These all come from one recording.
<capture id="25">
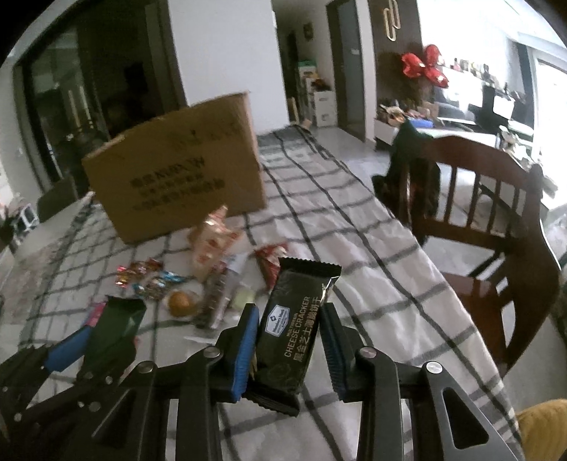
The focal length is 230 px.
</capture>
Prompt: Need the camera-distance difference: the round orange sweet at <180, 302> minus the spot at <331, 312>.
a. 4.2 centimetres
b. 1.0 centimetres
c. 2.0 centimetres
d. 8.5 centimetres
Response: d

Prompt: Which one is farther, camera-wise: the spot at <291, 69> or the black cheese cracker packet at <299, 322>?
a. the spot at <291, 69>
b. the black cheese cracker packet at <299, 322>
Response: a

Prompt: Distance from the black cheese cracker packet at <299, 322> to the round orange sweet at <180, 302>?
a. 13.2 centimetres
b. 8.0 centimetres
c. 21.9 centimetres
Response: a

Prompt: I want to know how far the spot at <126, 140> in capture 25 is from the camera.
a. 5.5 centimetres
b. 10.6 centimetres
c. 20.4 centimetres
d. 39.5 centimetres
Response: c

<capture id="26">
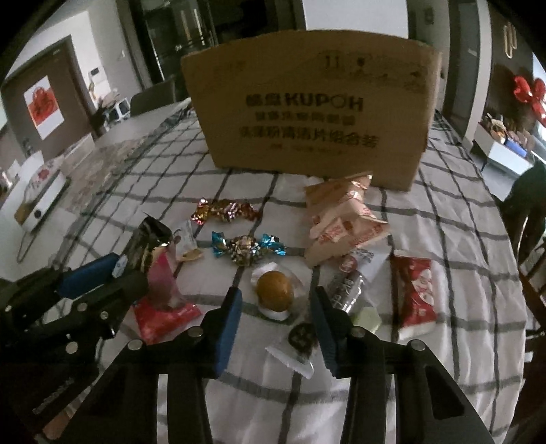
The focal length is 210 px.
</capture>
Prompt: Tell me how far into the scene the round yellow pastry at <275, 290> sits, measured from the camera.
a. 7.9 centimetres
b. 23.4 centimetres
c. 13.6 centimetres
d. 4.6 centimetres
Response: c

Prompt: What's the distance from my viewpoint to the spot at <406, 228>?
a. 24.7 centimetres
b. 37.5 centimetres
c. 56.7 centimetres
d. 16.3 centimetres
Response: d

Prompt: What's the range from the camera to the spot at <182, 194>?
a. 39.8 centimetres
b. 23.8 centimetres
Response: b

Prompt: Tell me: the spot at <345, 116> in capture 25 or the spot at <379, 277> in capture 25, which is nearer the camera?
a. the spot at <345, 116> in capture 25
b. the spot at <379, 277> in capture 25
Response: b

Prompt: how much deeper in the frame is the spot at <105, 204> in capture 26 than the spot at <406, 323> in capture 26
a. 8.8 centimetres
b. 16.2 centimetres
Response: b

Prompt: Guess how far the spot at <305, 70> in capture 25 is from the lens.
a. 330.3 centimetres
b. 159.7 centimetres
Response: a

